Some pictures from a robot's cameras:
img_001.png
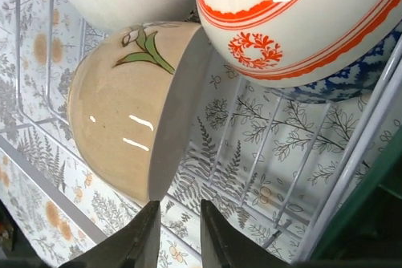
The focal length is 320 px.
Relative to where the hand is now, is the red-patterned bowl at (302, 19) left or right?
right
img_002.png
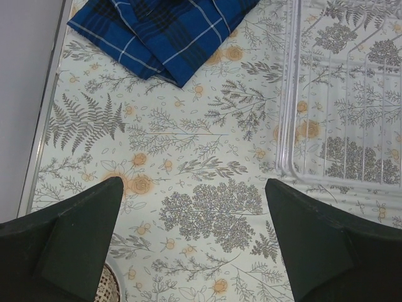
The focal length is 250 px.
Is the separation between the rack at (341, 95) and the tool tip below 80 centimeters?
Yep
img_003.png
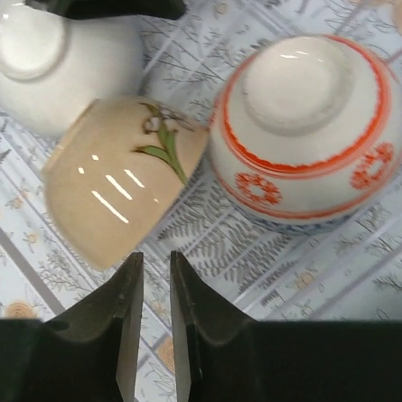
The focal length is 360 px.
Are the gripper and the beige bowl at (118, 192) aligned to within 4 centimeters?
Yep
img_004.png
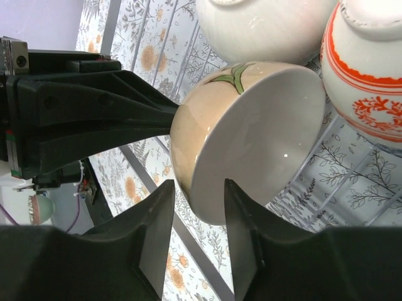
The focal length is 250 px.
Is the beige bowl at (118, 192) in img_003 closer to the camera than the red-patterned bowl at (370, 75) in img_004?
Nope
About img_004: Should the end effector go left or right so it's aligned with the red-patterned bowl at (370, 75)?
right
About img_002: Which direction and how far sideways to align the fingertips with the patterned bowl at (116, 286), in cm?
left: 9.2
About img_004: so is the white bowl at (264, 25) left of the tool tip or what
Nope
